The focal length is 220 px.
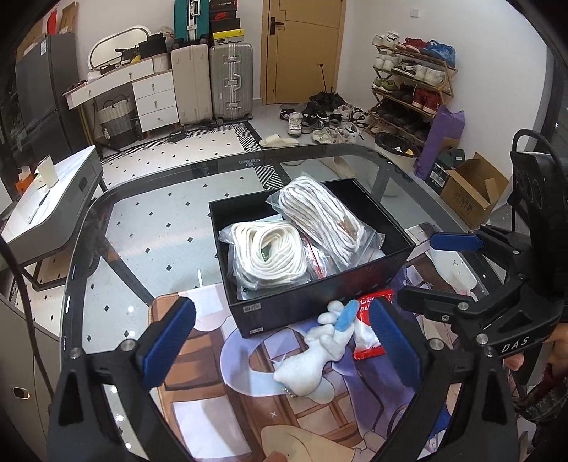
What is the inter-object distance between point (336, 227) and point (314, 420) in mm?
180

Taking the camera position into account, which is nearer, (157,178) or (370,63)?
(157,178)

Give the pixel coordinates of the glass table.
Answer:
[149, 227]

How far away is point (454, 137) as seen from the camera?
3.311 feet

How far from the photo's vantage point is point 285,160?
46.1 centimetres

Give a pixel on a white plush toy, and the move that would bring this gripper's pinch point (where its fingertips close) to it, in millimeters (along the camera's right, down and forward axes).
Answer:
(320, 352), offset (32, 64, 33)

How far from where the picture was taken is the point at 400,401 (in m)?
0.14

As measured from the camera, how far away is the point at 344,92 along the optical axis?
204.8cm

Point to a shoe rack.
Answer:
(412, 85)

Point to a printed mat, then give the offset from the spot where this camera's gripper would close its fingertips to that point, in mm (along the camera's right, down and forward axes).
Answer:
(220, 377), offset (-56, 93, 31)

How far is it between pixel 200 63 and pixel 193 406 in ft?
6.21

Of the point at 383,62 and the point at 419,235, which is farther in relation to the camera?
the point at 383,62

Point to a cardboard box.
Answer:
(469,188)

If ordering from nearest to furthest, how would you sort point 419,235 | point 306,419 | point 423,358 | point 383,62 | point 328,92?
point 423,358 < point 306,419 < point 419,235 < point 383,62 < point 328,92

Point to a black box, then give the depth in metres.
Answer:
[312,299], 0.169 metres

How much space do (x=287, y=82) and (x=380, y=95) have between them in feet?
3.31

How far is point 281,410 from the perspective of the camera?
0.14 m

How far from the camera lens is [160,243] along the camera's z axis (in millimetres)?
747

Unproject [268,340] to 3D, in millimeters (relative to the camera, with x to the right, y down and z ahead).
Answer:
(-13, 99, 189)

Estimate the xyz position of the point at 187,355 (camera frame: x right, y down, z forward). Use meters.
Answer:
(-0.090, 0.114, 0.171)

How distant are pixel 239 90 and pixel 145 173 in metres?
1.00

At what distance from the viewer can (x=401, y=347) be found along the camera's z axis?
0.229 ft

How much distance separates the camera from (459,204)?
3.268 ft
